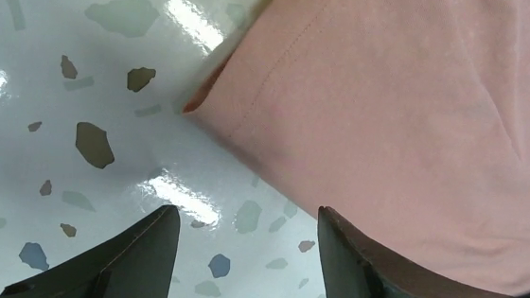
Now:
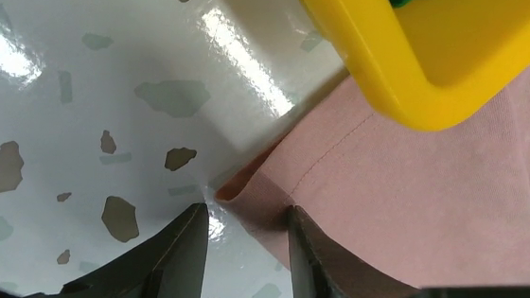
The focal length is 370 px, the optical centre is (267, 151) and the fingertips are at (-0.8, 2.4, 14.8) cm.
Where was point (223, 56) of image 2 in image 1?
out of view
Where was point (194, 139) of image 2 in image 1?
[151, 58]
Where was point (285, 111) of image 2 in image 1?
[233, 23]
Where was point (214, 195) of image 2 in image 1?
[180, 114]
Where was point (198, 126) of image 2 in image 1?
[152, 45]
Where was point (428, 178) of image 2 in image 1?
[381, 78]
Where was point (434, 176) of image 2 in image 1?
[387, 76]
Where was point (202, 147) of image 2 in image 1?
[159, 65]
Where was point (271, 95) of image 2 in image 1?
[217, 8]
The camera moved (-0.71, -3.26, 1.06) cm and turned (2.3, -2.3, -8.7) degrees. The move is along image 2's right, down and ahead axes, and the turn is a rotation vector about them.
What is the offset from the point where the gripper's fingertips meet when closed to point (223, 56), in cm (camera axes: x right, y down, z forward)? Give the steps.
Match in image 1: out of view, so can't triangulate
Depth ≈ 13.1 cm
Right of the camera = (x - centre x) × depth / focal length = (223 - 267) × 13.1 / 370 = -1.6 cm
Down from the camera = (y - centre y) × depth / focal length = (56 - 151) × 13.1 / 370 = -3.4 cm
From the fingertips = (right, down, depth) - fingertips = (-1.6, -3.4, 13.1) - (-0.8, 2.4, 14.8) = (-0.8, -5.8, -1.7) cm
Between the fingers? no
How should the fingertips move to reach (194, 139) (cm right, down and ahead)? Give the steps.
Match in image 1: (151, 58)
Lens distortion: small
Corrected for the turn = (151, 58) rotated by (-2.3, 2.3, 8.7) degrees = (182, 60)
Parallax in y = 60 - 139 = -79 px
Pixels from centre = 60 - 151 = -91 px
Depth = (focal length × move down - pixels from centre × move ahead) / parallax = (370 × (-3.26) - (-91) × 1.06) / (-79) = (-1206.2 - (-96.46)) / (-79) = -1109.74 / (-79) = 14.0 cm
Right of the camera = (x - centre x) × depth / focal length = (194 - 267) × 14.0 / 370 = -2.8 cm
Down from the camera = (y - centre y) × depth / focal length = (139 - 151) × 14.0 / 370 = -0.5 cm
From the fingertips = (right, down, depth) - fingertips = (-2.8, -0.5, 14.0) - (-0.8, 2.4, 14.8) = (-2.0, -2.9, -0.8) cm
Between the fingers? no
